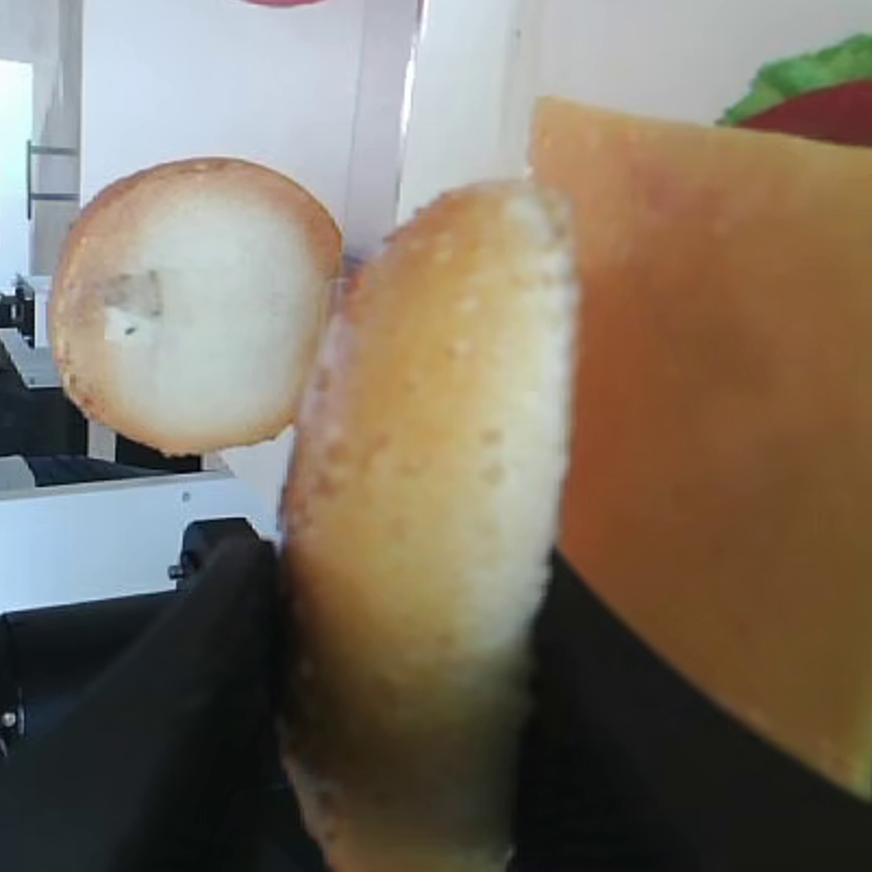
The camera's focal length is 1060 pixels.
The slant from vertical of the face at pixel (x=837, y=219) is 87°.
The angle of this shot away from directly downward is 59°.
